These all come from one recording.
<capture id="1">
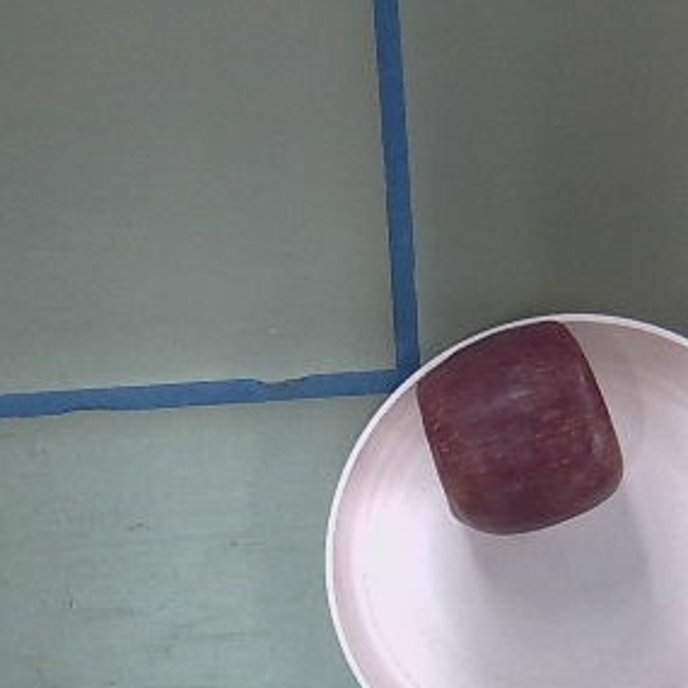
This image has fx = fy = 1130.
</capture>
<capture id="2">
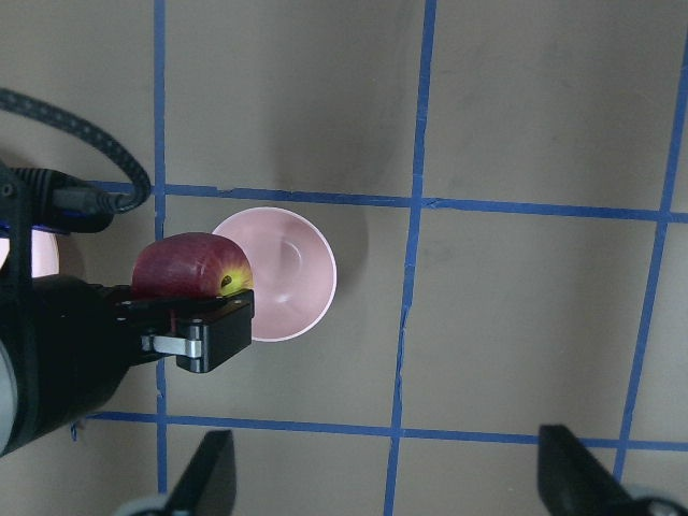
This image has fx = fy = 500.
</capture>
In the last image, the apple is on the left.
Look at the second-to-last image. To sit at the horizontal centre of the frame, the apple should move left.
